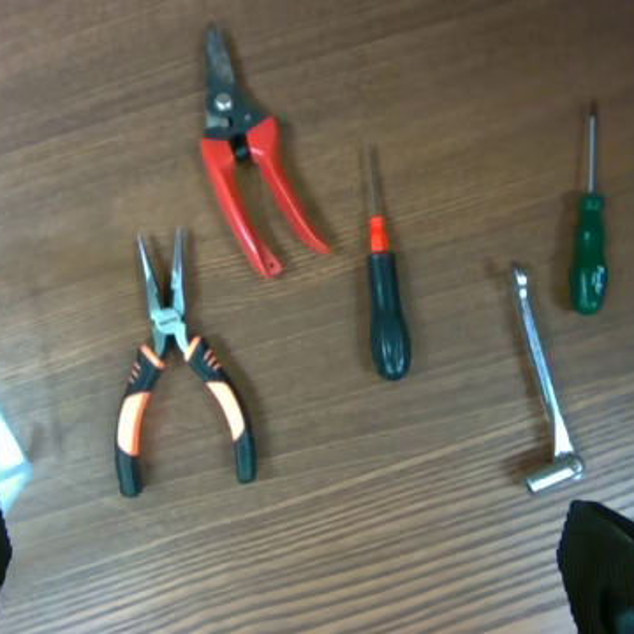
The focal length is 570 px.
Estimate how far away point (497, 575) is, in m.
0.332
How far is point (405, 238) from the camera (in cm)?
36.0
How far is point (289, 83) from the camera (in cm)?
37.7
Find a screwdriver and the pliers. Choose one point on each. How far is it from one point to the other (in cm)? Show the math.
Screwdriver: at (590, 266), depth ≈ 33.4 cm
Pliers: at (242, 129), depth ≈ 36.1 cm
Offset in the image plane ≈ 22.5 cm
Depth offset = 36.1 - 33.4 = 2.7 cm
Total distance = √(offset in the image plane² + depth offset²) = √(22.5² + 2.7²) = 22.7 cm
